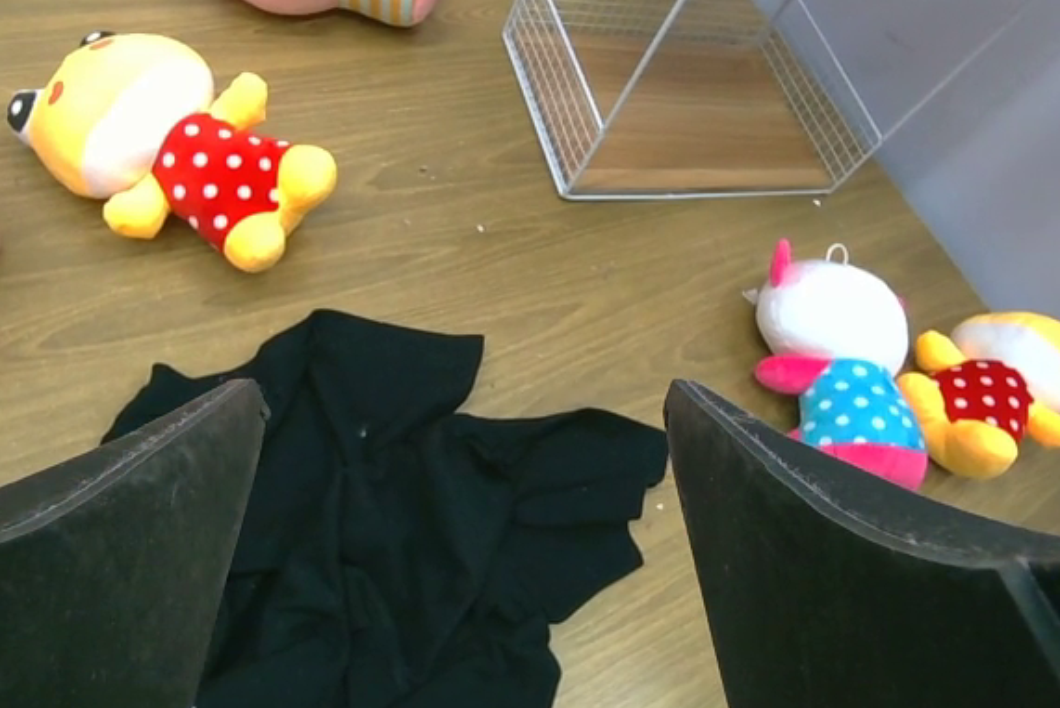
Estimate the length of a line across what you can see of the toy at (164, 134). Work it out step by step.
Real size ≈ 17.6 cm
Edge pixels: (74, 51), (285, 245)
Apparent size = sqrt((285 - 74)^2 + (245 - 51)^2) = 287 px
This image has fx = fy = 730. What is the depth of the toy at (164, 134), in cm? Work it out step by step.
Depth = focal length * real size / apparent size = 730 * 17.6 / 287 = 44.8 cm
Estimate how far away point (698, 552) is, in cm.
12.9
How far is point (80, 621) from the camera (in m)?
0.085
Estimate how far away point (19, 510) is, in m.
0.083
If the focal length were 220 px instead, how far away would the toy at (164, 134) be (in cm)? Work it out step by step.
Depth = focal length * real size / apparent size = 220 * 17.6 / 287 = 13.5 cm
